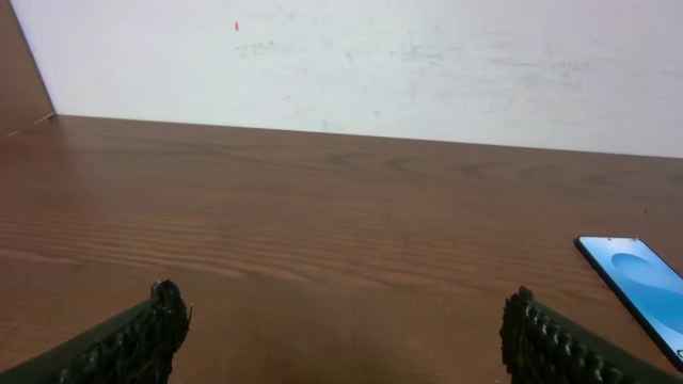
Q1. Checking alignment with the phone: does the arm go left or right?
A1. Right.

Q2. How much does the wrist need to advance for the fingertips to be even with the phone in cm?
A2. 19.1 cm.

